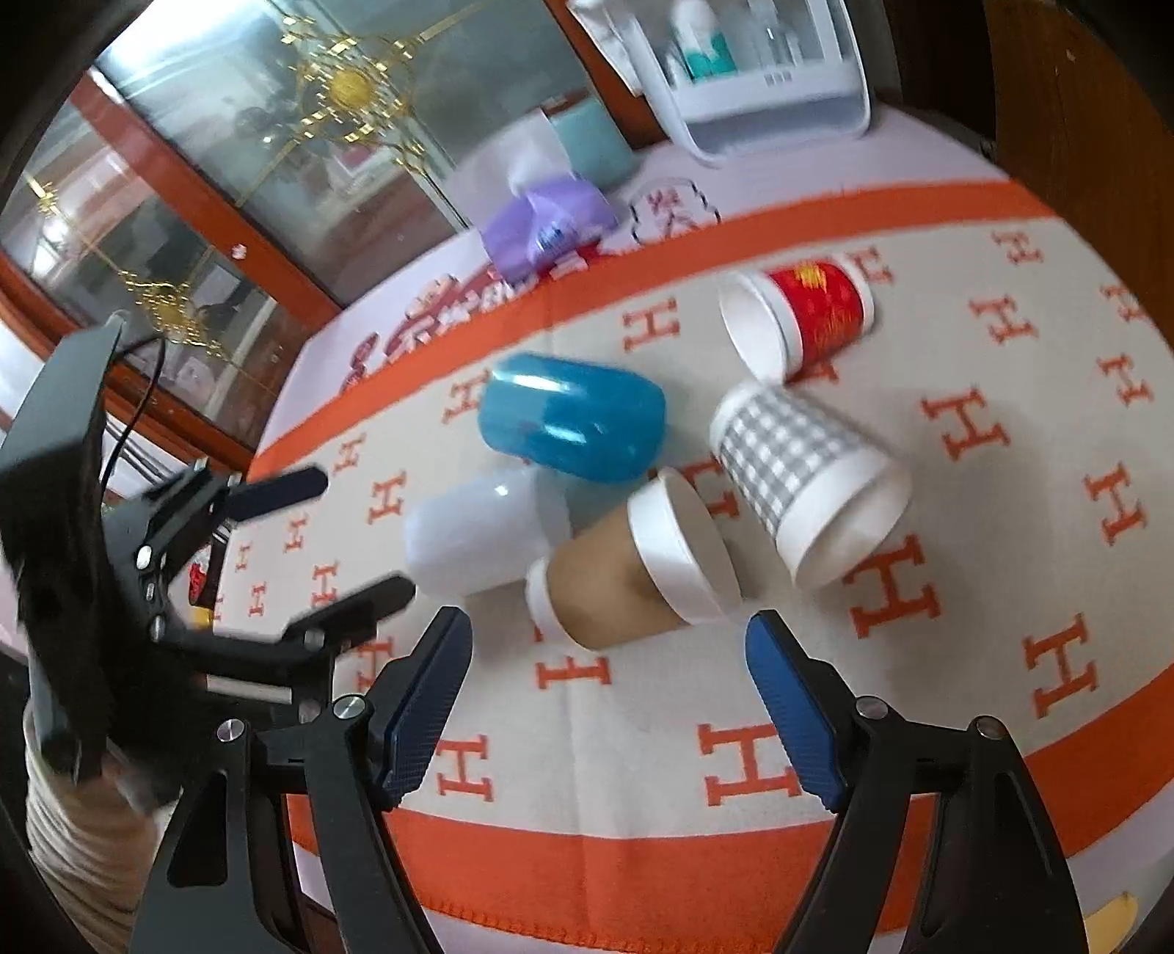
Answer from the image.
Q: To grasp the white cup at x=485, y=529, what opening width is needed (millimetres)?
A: About 65 millimetres
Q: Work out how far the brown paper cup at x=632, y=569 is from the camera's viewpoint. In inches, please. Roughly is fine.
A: About 7 inches
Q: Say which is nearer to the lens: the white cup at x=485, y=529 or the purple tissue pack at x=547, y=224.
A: The white cup
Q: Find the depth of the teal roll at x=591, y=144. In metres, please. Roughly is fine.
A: About 0.42 metres
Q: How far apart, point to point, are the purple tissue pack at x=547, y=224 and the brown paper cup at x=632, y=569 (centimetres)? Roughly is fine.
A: About 39 centimetres
